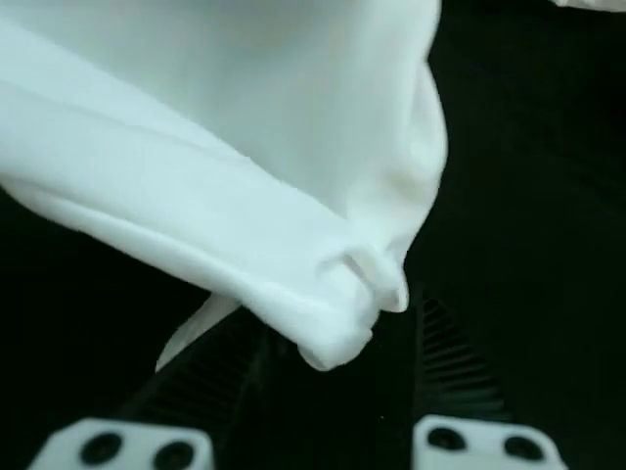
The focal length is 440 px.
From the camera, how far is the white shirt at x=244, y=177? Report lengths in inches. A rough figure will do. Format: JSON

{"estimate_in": 6}

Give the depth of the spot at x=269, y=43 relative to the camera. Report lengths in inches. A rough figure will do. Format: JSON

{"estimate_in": 6}

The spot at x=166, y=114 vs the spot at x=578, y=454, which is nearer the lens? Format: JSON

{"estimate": "spot at x=166, y=114"}

